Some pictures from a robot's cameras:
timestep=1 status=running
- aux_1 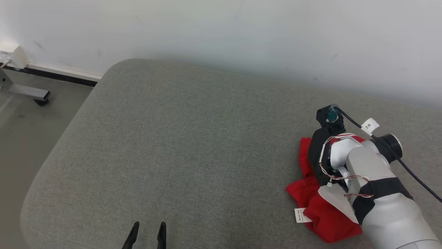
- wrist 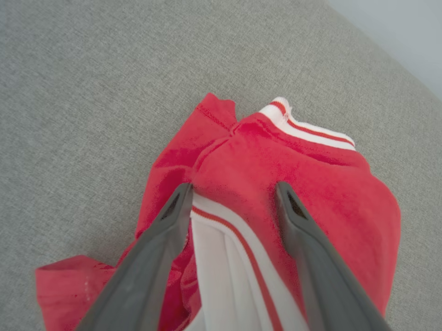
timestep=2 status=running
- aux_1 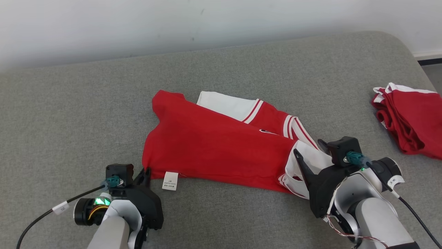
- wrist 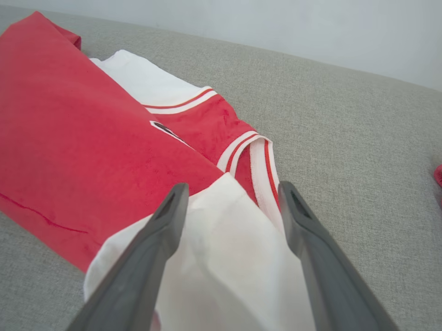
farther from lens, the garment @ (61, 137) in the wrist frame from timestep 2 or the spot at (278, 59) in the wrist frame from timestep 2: The spot at (278, 59) in the wrist frame from timestep 2.
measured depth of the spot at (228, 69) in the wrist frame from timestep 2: 28.3cm.
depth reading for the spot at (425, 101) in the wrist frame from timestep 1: 20.8cm.
